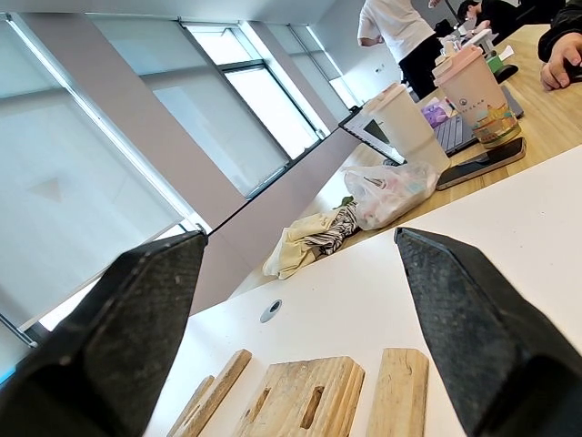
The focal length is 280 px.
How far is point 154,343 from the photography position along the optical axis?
0.229 feet

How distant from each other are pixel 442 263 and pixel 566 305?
204mm

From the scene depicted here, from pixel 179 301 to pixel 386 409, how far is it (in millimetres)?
194

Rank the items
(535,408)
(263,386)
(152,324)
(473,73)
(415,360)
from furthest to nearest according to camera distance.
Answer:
(473,73) → (263,386) → (415,360) → (152,324) → (535,408)

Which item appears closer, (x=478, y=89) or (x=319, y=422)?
(x=319, y=422)

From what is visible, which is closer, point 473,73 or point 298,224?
point 473,73

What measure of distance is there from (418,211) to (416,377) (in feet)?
1.20

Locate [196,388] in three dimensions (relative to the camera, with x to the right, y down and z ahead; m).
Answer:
(-0.187, 0.300, 0.517)

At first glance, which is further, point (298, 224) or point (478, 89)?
point (298, 224)

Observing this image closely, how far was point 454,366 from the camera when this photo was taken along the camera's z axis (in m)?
0.07

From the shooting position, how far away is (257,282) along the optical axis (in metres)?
0.85

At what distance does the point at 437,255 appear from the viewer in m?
0.07

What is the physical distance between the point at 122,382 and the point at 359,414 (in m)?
0.24

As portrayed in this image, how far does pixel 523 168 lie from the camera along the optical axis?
398mm

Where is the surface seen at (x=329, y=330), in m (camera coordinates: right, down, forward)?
(0.045, 0.139, 0.376)

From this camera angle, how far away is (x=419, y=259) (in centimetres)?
8.5

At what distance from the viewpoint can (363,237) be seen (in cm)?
60.6

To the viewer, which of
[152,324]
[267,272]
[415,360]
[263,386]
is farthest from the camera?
[267,272]

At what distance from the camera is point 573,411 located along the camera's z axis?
1.67 inches

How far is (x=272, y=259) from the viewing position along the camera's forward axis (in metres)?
0.71

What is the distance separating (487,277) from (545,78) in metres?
0.72

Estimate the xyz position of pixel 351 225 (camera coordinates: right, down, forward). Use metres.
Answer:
(0.130, -0.007, 0.655)

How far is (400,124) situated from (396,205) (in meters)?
0.18
